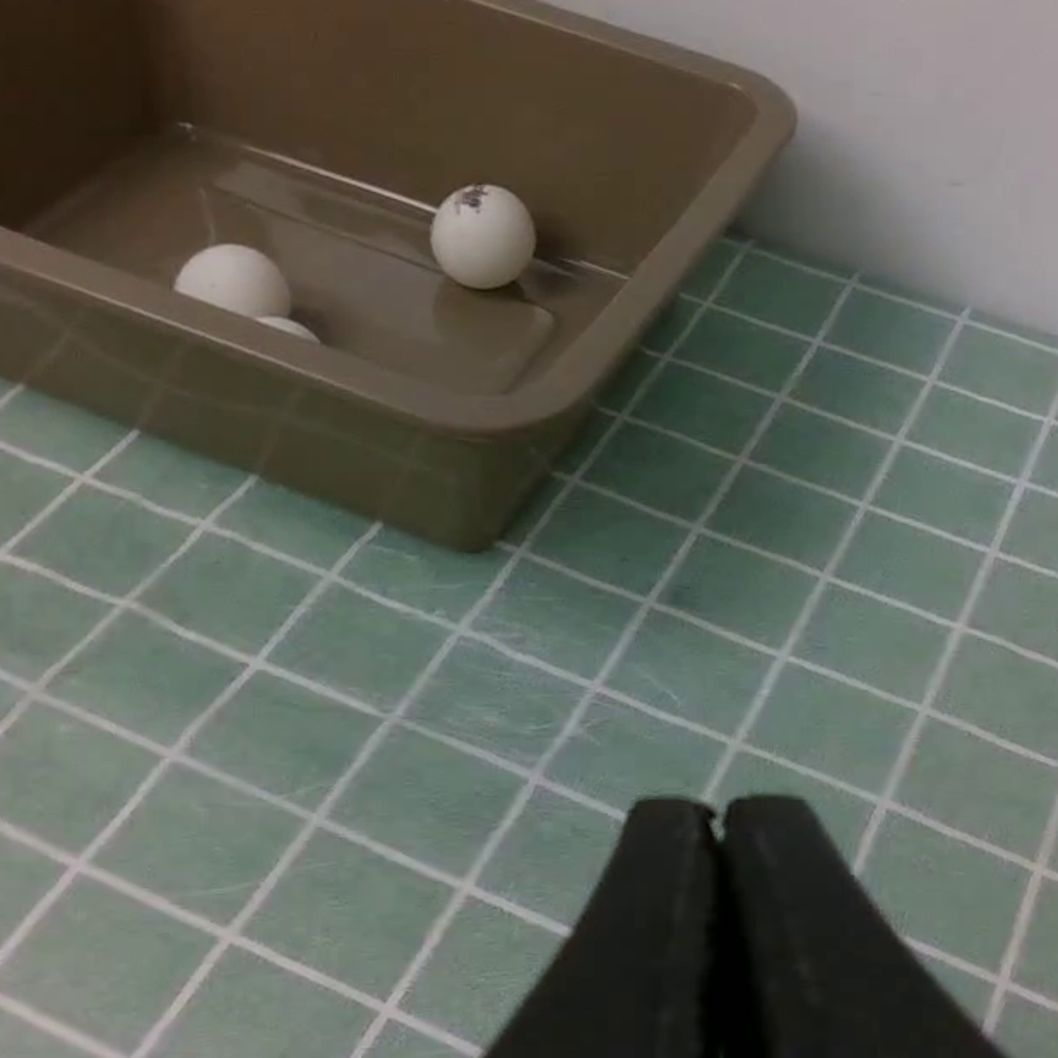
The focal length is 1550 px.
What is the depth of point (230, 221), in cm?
64.1
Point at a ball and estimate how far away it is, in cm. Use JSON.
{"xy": [478, 230], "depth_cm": 60.0}
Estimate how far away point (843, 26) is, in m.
0.588
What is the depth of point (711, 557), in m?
0.534
